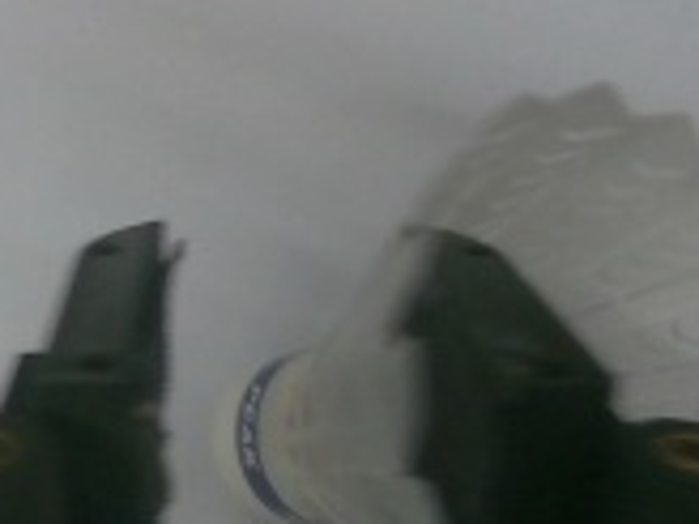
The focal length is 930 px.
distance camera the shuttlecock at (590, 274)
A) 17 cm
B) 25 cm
A)
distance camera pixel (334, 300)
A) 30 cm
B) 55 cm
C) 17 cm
C)
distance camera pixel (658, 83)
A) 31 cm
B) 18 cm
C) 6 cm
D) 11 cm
B)
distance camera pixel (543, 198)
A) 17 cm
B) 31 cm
A)
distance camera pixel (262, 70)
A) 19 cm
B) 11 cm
A)
